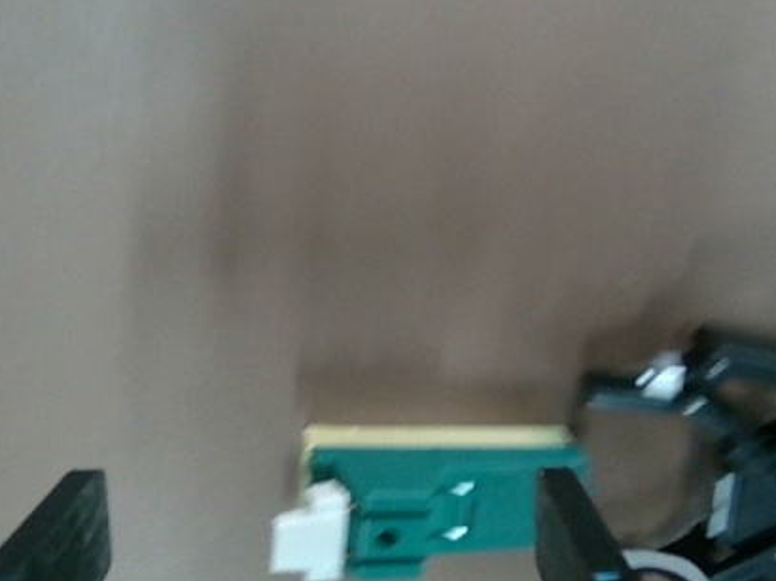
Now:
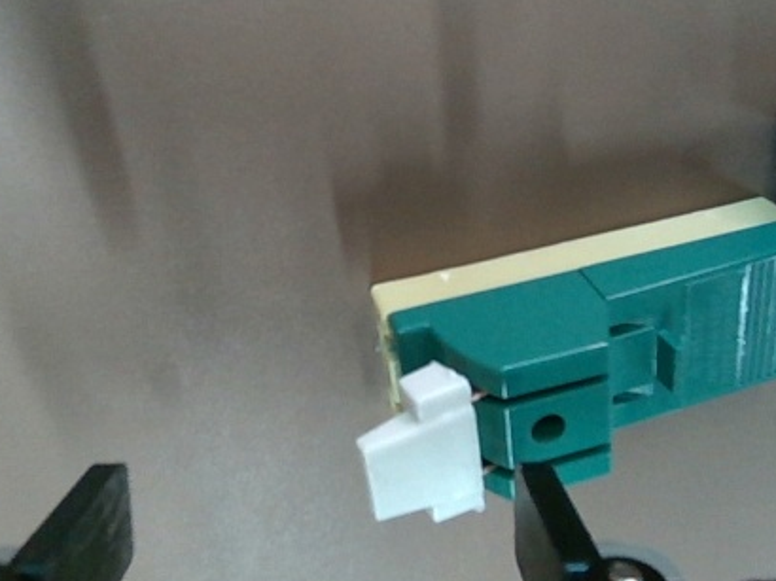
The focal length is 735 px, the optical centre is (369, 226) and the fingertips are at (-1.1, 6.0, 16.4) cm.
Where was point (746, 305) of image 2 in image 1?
[526, 491]
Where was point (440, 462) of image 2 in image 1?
[319, 543]
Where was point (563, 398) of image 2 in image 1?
[401, 523]
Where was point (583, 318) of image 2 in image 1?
[424, 475]
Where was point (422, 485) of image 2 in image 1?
[305, 555]
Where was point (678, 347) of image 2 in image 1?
[479, 508]
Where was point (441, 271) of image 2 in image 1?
[352, 425]
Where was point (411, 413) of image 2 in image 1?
[310, 508]
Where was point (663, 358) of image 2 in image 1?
[469, 513]
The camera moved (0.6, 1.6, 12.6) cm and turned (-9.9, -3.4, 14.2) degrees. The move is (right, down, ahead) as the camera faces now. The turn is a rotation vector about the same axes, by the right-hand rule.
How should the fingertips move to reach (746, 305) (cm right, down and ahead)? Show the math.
Match in image 1: (526, 491)
Lens distortion: small
With the camera's turn undone = (526, 491) rotated by (9.9, 3.4, -14.2) degrees = (608, 309)
Parallax in x = 608 - 746 = -138 px
Pixels from centre = 608 - 369 = 239 px
Depth = (focal length × move right - pixels from centre × move ahead) / parallax = (735 × 0.6 - 239 × 12.6) / (-138) = (441 - 3011.4) / (-138) = -2570.4 / (-138) = 18.6 cm
Right of the camera = (x - centre x) × depth / focal length = (746 - 369) × 18.6 / 735 = 9.5 cm
Down from the camera = (y - centre y) × depth / focal length = (305 - 226) × 18.6 / 735 = 2.0 cm
Offset = (right, down, depth) - fingertips = (9.5, 2.0, 18.6) - (-1.1, 6.0, 16.4) = (10.6, -4.0, 2.2) cm
Between the fingers? no
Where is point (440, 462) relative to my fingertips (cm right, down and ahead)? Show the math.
Match in image 1: (319, 543)
Lens distortion: small
With the camera's turn undone = (319, 543) rotated by (9.9, 3.4, -14.2) degrees = (424, 400)
Parallax in y = 400 - 462 = -62 px
Pixels from centre = 400 - 226 = 174 px
Depth = (focal length × move down - pixels from centre × move ahead) / parallax = (735 × 1.6 - 174 × 12.6) / (-62) = (1176 - 2192.4) / (-62) = -1016.4 / (-62) = 16.4 cm
Right of the camera = (x - centre x) × depth / focal length = (440 - 369) × 16.4 / 735 = 1.6 cm
Down from the camera = (y - centre y) × depth / focal length = (462 - 226) × 16.4 / 735 = 5.3 cm
Offset = (right, down, depth) - fingertips = (1.6, 5.3, 16.4) - (-1.1, 6.0, 16.4) = (2.7, -0.7, 0.0) cm
Between the fingers? maybe
